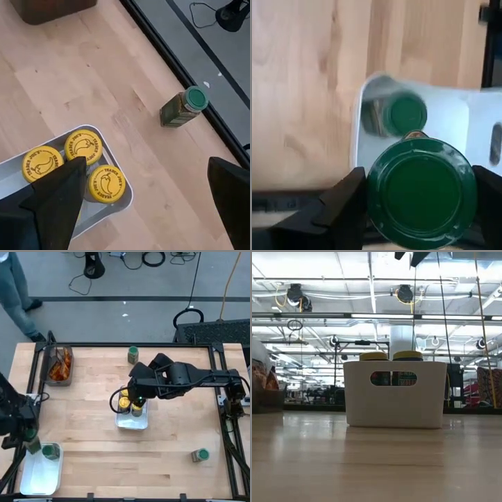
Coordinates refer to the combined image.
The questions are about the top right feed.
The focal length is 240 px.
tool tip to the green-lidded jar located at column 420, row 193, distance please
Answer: Around 2.0 centimeters.
